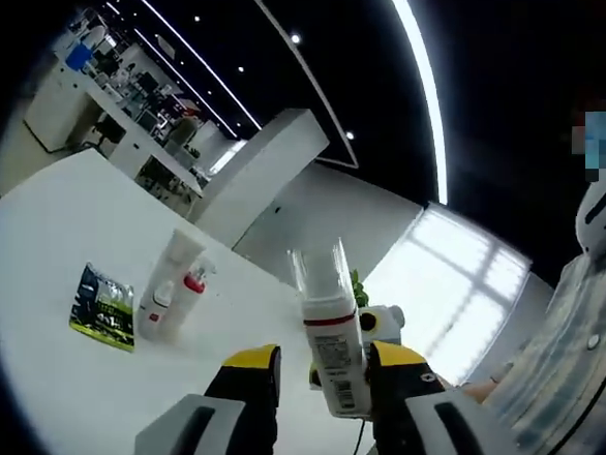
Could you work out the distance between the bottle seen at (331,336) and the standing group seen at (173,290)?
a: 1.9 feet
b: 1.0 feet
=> b
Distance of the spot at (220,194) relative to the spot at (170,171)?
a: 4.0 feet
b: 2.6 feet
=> b
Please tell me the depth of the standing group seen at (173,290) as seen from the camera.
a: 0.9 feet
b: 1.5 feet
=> a
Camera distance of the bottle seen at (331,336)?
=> 0.3 feet
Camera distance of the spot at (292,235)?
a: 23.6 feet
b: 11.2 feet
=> b
